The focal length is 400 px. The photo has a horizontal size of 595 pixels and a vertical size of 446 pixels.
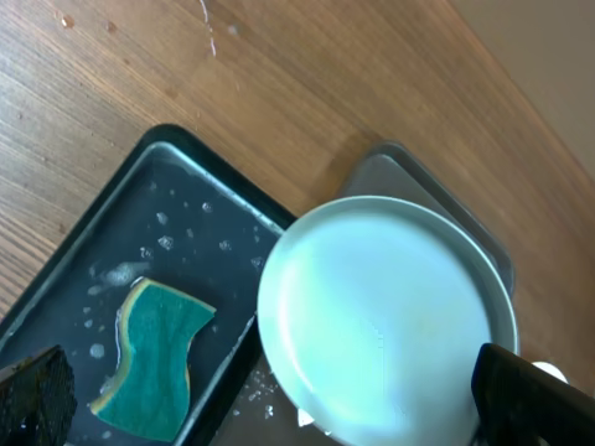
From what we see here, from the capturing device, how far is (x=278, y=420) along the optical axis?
1.297 feet

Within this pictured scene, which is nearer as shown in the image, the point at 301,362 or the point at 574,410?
the point at 574,410

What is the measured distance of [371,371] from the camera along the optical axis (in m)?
0.29

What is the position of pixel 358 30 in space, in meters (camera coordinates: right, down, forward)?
(0.068, -0.216, 0.455)

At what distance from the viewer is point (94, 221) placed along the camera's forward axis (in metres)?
0.32

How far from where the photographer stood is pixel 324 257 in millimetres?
297

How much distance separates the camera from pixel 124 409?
307 millimetres

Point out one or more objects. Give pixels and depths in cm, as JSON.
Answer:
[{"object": "dark tray", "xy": [410, 164], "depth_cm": 47.4}]

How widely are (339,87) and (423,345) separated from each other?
28.3 cm

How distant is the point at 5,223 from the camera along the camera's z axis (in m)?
0.29

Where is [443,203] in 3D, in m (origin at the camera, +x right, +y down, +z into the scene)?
(0.177, -0.023, 0.501)

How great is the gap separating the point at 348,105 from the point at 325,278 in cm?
22.7

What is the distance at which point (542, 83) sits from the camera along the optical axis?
56.4 cm

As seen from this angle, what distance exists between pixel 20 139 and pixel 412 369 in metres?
0.34

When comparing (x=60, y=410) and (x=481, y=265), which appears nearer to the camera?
(x=60, y=410)

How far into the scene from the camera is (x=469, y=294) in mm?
284

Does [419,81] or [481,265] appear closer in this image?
[481,265]

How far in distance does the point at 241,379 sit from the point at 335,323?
11.3 centimetres
